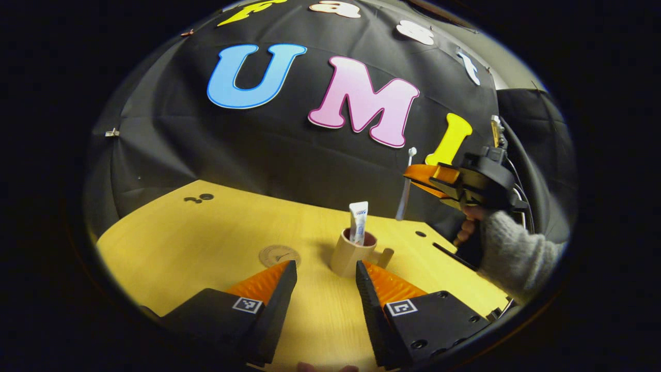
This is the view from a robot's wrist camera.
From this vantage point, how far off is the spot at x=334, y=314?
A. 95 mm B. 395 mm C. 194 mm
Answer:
C
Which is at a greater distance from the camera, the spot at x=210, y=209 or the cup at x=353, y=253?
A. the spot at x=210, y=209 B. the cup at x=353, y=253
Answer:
A
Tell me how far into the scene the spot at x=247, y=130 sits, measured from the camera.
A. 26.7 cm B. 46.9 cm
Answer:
B
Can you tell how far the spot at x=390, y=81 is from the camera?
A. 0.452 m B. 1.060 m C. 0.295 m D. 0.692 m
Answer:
A
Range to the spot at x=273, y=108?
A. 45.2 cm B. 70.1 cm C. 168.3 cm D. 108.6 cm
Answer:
A
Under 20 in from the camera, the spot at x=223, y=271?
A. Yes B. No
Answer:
A
